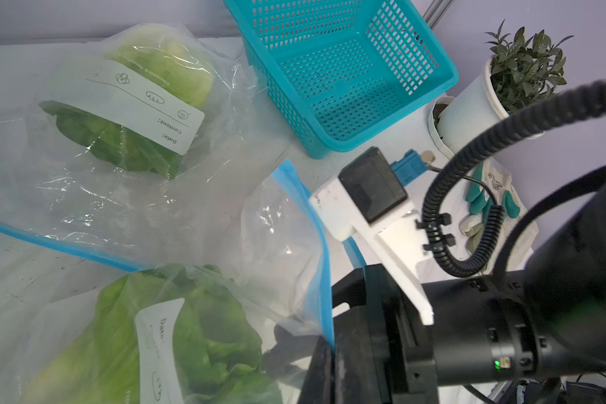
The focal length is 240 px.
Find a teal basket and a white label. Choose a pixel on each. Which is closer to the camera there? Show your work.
Teal basket: pixel (352, 61), depth ≈ 50.6 cm
White label: pixel (96, 85), depth ≈ 22.2 cm
Comparison: 22.2 < 50.6
Closer: white label
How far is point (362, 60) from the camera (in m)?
0.519
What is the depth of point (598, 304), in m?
0.099
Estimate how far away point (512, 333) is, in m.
0.131
